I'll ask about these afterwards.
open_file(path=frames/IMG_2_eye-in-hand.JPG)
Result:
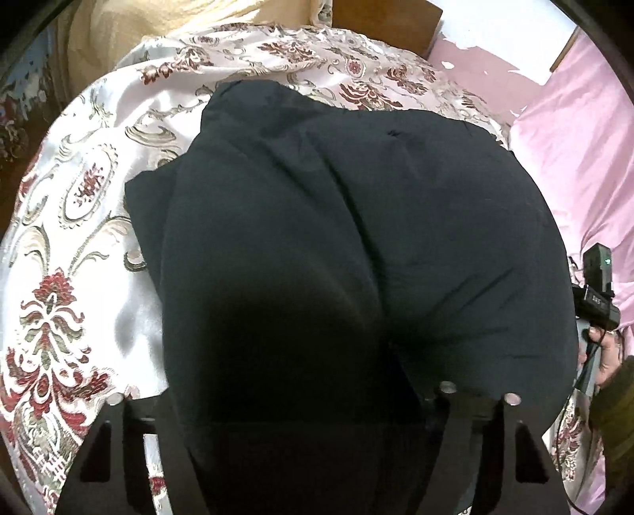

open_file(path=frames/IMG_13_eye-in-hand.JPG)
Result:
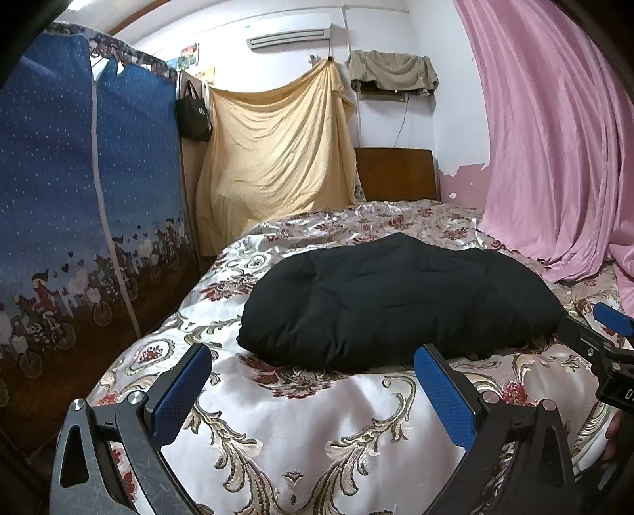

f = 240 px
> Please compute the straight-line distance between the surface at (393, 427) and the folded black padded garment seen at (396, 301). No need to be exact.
17 centimeters
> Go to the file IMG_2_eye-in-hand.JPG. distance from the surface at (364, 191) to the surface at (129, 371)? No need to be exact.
16 centimeters
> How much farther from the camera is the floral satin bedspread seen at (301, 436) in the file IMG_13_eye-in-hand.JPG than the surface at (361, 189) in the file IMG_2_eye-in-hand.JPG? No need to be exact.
2 centimeters
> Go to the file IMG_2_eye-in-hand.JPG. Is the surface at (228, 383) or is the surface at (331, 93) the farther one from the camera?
the surface at (331, 93)
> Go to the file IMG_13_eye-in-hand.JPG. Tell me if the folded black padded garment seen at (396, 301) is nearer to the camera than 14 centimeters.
no
